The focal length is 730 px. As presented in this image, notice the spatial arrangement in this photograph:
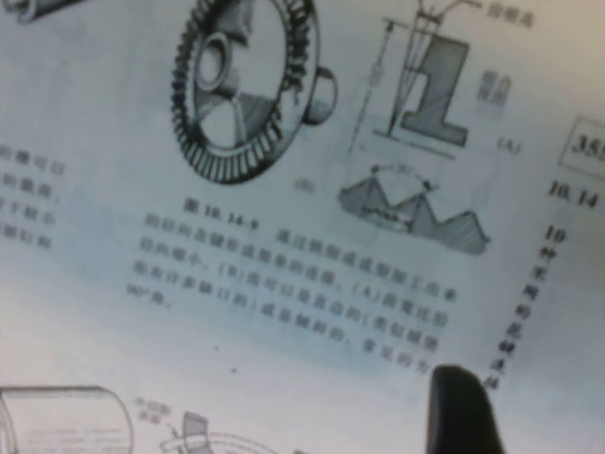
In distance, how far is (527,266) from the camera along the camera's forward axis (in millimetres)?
125

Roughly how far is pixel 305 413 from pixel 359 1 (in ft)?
0.253

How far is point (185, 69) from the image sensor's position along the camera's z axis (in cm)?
12.9

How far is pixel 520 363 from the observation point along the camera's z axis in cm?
12.9

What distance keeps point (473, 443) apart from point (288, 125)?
6.3cm

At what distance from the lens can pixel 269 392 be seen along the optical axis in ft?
0.466

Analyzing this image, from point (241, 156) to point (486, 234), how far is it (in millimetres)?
45

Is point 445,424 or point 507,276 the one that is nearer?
point 445,424

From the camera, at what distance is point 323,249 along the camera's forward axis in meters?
0.133

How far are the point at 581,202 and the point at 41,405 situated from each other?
0.111m

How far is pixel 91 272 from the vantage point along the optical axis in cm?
14.0

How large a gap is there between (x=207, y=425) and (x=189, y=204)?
0.149ft

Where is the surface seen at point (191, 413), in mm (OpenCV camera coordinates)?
(-22, 37, 146)

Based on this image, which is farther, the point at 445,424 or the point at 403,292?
the point at 403,292

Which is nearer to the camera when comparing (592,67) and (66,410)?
(592,67)

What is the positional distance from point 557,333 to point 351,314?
3.6cm

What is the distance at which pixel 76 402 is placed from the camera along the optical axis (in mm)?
149

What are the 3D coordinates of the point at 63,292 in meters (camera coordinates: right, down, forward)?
(-0.046, 0.013, 0.142)

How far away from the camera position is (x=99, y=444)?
151mm

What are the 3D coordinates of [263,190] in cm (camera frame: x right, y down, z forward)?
(-0.7, -0.7, 13.2)

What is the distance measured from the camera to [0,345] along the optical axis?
0.147 m
